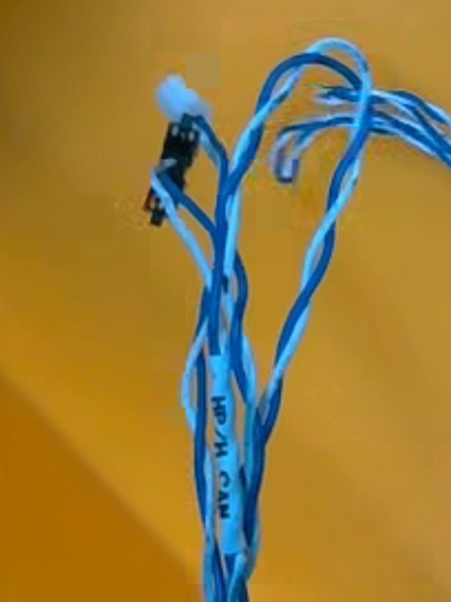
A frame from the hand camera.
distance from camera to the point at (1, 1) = 19.1 centimeters.
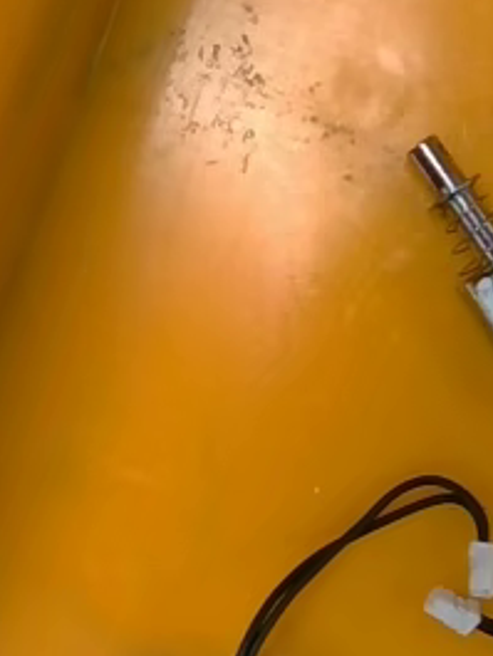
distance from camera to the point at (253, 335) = 17.6 centimeters.
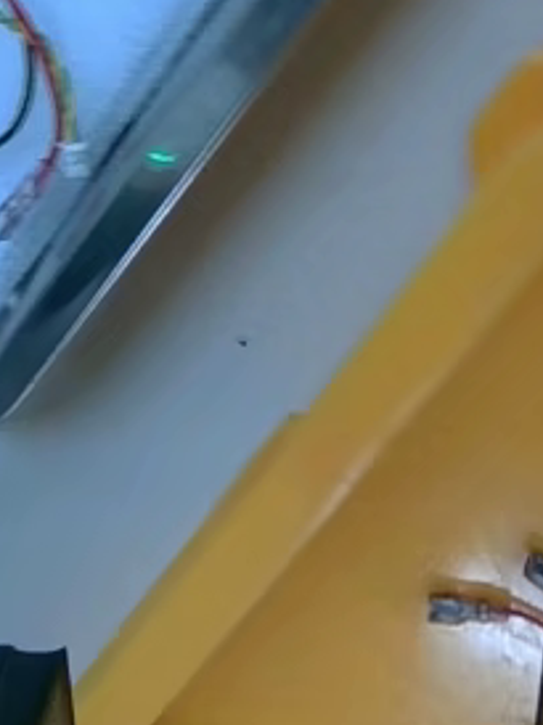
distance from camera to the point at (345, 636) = 30.7 centimeters.
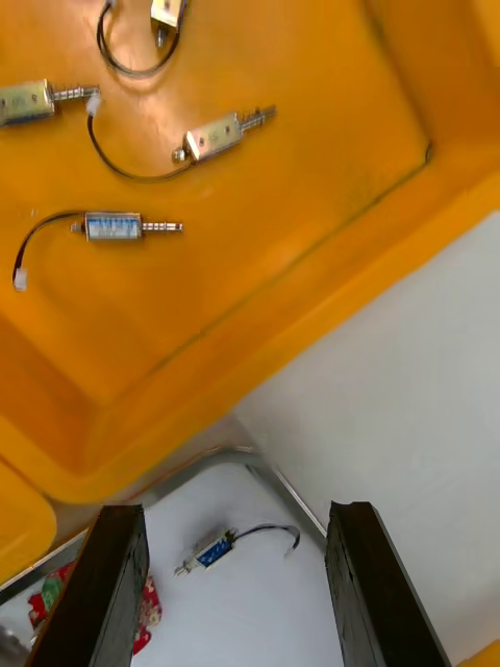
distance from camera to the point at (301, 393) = 29.0 centimeters.
